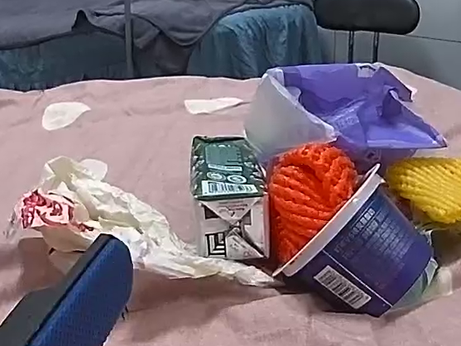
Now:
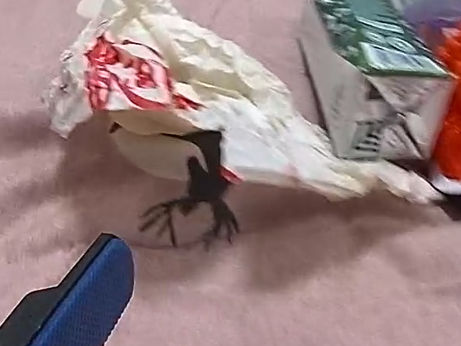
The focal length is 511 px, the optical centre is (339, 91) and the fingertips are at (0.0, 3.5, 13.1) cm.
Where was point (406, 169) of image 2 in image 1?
[247, 264]
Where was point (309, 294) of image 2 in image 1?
[165, 343]
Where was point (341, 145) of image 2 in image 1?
[201, 253]
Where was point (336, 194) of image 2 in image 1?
[177, 277]
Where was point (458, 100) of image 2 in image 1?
[272, 210]
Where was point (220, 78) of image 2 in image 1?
[120, 216]
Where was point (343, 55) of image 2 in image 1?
[192, 191]
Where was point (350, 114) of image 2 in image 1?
[202, 231]
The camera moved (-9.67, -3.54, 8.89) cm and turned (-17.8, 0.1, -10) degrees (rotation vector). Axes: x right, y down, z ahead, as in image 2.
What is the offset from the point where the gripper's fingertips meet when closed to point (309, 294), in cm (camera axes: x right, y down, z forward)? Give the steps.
In image 1: (165, 343)
Lens distortion: too large to triangulate
Estimated depth ≈ 17.6 cm
Right of the camera ≈ -1.1 cm
Down from the camera ≈ 7.4 cm
From the fingertips = (right, down, depth) − fingertips = (-1.1, 7.4, 17.6) − (0.0, 3.5, 13.1) = (-1.1, 3.9, 4.5) cm
Would closing now pinch that exact spot? no
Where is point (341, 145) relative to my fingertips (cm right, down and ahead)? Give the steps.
In image 1: (201, 253)
Lens distortion: too large to triangulate
Estimated depth ≈ 22.9 cm
Right of the camera = (x − centre x) × depth / focal length = (341 − 339) × 22.9 / 511 = 0.1 cm
Down from the camera = (y − centre y) × depth / focal length = (145 − 91) × 22.9 / 511 = 2.4 cm
From the fingertips = (right, down, depth) − fingertips = (0.1, 2.4, 22.9) − (0.0, 3.5, 13.1) = (0.1, -1.1, 9.8) cm
Would closing now pinch that exact spot? no
